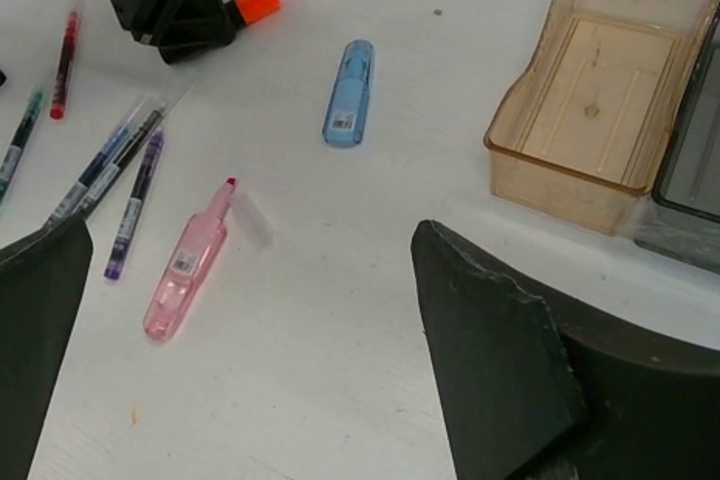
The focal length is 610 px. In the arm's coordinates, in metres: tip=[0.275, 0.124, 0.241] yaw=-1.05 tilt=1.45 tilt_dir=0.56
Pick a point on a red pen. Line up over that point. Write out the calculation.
Red pen: pixel (64, 64)
Where the gripper would land: (379, 402)
Gap right in the picture: about -0.248 m
Gap up in the picture: about 0.284 m
Picture right, in the arm's axes = (cos(yaw), sin(yaw)) = (cos(-1.05), sin(-1.05)) = (0.498, -0.867)
Picture up, in the arm's axes = (-sin(yaw), cos(yaw)) = (0.867, 0.498)
Move = gap right * picture right + gap up * picture up = -0.248 * (0.498, -0.867) + 0.284 * (0.867, 0.498) = (0.123, 0.356) m
Goal = tip + move = (0.275, 0.124) + (0.123, 0.356) = (0.398, 0.480) m
Length of the move = sqrt(0.123^2 + 0.356^2) = 0.377 m
Lined up already (within 0.02 m)? 0.377 >= 0.02, so no
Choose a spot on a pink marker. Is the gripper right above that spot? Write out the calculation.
Pink marker: pixel (189, 260)
Where the gripper would land: (379, 402)
Gap right in the picture: about -0.114 m
Gap up in the picture: about 0.089 m
Picture right, in the arm's axes = (cos(yaw), sin(yaw)) = (cos(-1.05), sin(-1.05)) = (0.498, -0.867)
Picture up, in the arm's axes = (-sin(yaw), cos(yaw)) = (0.867, 0.498)
Move = gap right * picture right + gap up * picture up = -0.114 * (0.498, -0.867) + 0.089 * (0.867, 0.498) = (0.020, 0.143) m
Goal = tip + move = (0.275, 0.124) + (0.020, 0.143) = (0.295, 0.267) m
Length of the move = sqrt(0.020^2 + 0.143^2) = 0.144 m
Lined up (within 0.02 m)? 0.144 >= 0.02, so no
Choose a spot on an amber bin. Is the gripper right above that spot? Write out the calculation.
Amber bin: pixel (609, 79)
Where the gripper would land: (379, 402)
Gap right in the picture: about 0.161 m
Gap up in the picture: about 0.184 m
Picture right, in the arm's axes = (cos(yaw), sin(yaw)) = (cos(-1.05), sin(-1.05)) = (0.498, -0.867)
Picture up, in the arm's axes = (-sin(yaw), cos(yaw)) = (0.867, 0.498)
Move = gap right * picture right + gap up * picture up = 0.161 * (0.498, -0.867) + 0.184 * (0.867, 0.498) = (0.240, -0.048) m
Goal = tip + move = (0.275, 0.124) + (0.240, -0.048) = (0.515, 0.076) m
Length of the move = sqrt(0.240^2 + (-0.048)^2) = 0.245 m
Lined up (within 0.02 m)? 0.245 >= 0.02, so no
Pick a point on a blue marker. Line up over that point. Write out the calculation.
Blue marker: pixel (349, 93)
Where the gripper would land: (379, 402)
Gap right in the picture: about -0.003 m
Gap up in the picture: about 0.198 m
Picture right, in the arm's axes = (cos(yaw), sin(yaw)) = (cos(-1.05), sin(-1.05)) = (0.498, -0.867)
Picture up, in the arm's axes = (-sin(yaw), cos(yaw)) = (0.867, 0.498)
Move = gap right * picture right + gap up * picture up = -0.003 * (0.498, -0.867) + 0.198 * (0.867, 0.498) = (0.170, 0.101) m
Goal = tip + move = (0.275, 0.124) + (0.170, 0.101) = (0.445, 0.225) m
Length of the move = sqrt(0.170^2 + 0.101^2) = 0.198 m
Lined up already (within 0.02 m)? 0.198 >= 0.02, so no
